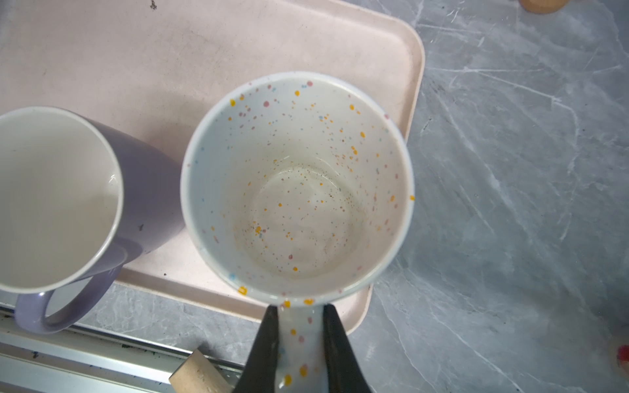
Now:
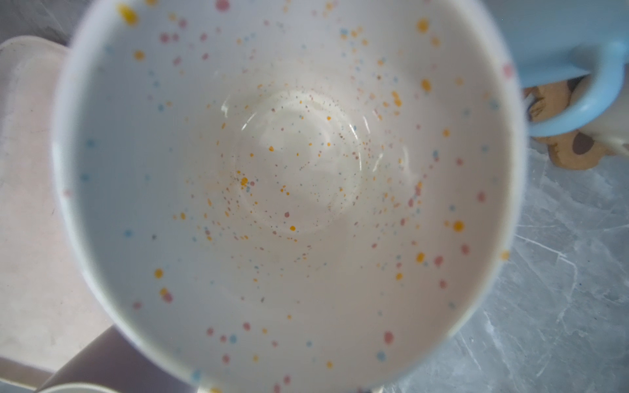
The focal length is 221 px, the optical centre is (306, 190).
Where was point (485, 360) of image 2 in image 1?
[496, 221]
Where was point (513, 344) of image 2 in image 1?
[525, 201]
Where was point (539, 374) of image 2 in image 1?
[562, 237]
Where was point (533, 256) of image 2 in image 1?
[525, 101]
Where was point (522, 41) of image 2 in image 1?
out of view
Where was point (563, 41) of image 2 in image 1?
out of view
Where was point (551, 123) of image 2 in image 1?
out of view
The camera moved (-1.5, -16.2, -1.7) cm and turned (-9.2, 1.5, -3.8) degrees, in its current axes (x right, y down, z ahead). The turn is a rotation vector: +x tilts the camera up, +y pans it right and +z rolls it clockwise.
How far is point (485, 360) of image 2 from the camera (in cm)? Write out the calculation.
In image 1: (496, 221)
Lens distortion: small, but non-square pixels can throw off triangulation
Depth by eye ≈ 23.2 cm
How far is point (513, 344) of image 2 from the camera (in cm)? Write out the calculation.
In image 1: (525, 201)
Lens distortion: small, but non-square pixels can throw off triangulation
Depth by eye ≈ 23.1 cm
